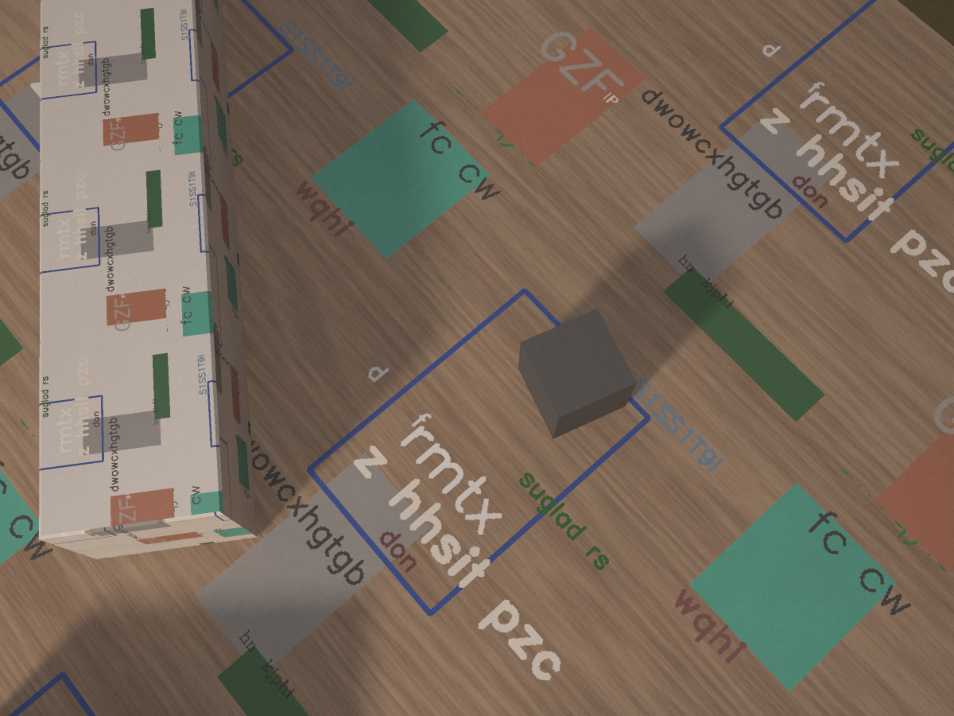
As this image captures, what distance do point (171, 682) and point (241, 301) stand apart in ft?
0.38

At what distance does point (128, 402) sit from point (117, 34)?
0.387 ft

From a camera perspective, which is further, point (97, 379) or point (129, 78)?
point (129, 78)

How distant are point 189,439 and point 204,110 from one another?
0.342ft

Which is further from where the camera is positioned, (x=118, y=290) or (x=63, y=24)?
(x=63, y=24)

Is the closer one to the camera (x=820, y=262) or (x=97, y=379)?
(x=97, y=379)

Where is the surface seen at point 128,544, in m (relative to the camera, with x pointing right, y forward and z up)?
(-0.098, 0.282, -0.052)

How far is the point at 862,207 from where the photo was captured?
13.06 inches

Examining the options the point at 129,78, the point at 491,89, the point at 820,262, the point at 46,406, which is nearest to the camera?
the point at 46,406

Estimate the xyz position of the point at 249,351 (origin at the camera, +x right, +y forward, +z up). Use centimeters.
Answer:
(-7.2, 31.8, 0.2)

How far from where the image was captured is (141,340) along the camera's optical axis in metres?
0.28

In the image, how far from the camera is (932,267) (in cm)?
32.5

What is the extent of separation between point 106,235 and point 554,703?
0.18 metres

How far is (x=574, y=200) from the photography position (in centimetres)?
33.4

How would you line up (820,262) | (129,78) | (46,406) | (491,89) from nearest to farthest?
1. (46,406)
2. (129,78)
3. (820,262)
4. (491,89)

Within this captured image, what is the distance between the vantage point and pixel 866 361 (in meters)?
0.32

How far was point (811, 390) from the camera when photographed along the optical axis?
1.024ft

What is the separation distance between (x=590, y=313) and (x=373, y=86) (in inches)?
4.73

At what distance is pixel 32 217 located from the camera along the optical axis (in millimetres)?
334

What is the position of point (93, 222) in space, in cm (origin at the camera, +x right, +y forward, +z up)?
(-11.0, 28.7, 3.9)

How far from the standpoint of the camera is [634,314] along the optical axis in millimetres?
321

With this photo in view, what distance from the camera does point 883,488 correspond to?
0.30m

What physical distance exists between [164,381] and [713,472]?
16.2 centimetres
